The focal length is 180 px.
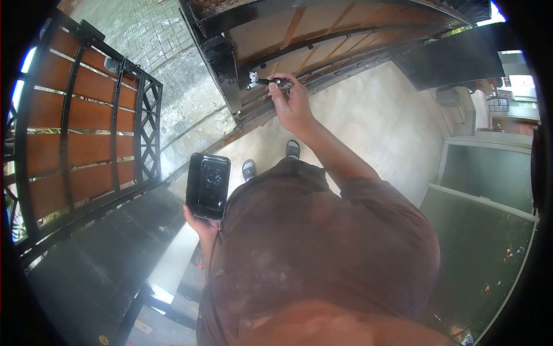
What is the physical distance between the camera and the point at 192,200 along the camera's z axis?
18.03 inches

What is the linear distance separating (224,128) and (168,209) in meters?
0.80

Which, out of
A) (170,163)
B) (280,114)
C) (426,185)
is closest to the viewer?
(280,114)

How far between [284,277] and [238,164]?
4.324ft

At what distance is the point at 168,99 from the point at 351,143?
6.213 ft

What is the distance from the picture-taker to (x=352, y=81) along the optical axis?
1.53 meters

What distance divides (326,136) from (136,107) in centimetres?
124.3

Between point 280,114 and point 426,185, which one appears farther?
point 426,185

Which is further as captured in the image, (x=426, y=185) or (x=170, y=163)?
(x=426, y=185)

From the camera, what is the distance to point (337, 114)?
1556 mm

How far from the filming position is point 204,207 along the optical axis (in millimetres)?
485

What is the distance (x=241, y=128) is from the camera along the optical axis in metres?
1.50

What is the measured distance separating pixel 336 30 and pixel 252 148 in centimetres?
117.5

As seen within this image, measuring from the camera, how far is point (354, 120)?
5.222 feet

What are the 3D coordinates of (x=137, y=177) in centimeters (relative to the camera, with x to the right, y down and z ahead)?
(-96.9, 6.5, 97.3)

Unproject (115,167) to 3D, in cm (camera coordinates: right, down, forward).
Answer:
(-88.0, -0.3, 68.2)

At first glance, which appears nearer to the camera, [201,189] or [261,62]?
[261,62]

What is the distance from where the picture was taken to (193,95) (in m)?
1.46

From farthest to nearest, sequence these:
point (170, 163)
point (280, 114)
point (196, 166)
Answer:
1. point (170, 163)
2. point (196, 166)
3. point (280, 114)

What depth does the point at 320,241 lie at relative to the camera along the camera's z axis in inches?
7.96

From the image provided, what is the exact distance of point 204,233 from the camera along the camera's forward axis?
44.8 cm

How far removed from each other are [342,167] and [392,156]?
182.5 centimetres

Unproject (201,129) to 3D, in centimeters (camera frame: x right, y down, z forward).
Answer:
(-63.8, -33.7, 142.2)
